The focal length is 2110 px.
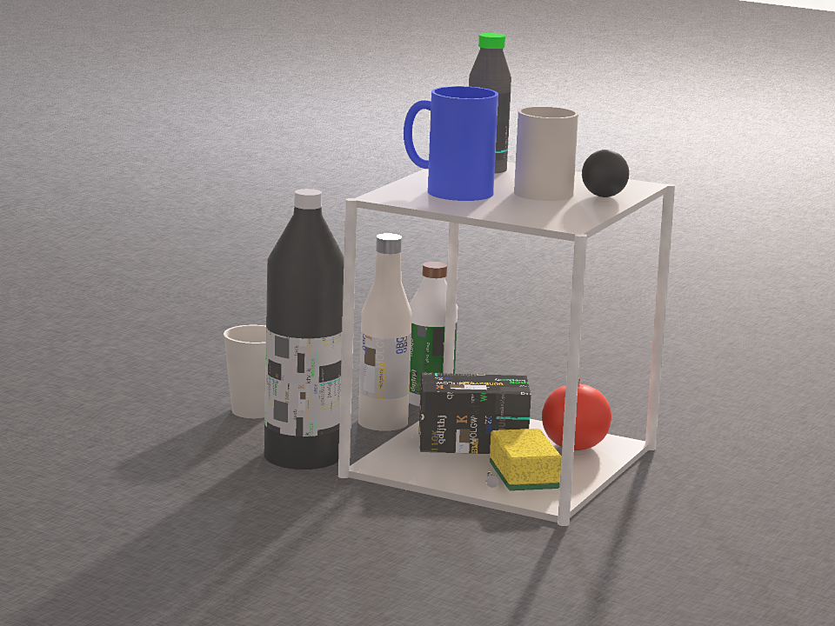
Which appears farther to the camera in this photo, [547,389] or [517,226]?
[547,389]

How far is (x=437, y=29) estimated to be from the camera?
17.666 ft

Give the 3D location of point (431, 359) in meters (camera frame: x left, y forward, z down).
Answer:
(-0.018, 2.575, 0.057)

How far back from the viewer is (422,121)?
13.980ft

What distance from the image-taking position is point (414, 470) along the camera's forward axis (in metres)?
2.363

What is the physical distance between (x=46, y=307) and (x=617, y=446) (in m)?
0.903

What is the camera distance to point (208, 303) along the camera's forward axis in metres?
2.982

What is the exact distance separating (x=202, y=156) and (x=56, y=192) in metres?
0.385

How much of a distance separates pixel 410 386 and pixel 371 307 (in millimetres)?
165

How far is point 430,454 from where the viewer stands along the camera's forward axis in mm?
2415

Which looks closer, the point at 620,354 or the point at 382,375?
the point at 382,375

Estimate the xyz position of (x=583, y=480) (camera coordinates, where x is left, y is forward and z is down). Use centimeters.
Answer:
(-18.5, 235.3, 18.7)

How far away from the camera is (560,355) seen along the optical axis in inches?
110.78

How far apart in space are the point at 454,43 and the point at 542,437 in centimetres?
293.4

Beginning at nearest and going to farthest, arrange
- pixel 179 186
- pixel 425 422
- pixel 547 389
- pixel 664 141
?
pixel 425 422 < pixel 547 389 < pixel 179 186 < pixel 664 141

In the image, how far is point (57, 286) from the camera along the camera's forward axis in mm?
3037

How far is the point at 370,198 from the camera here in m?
2.275
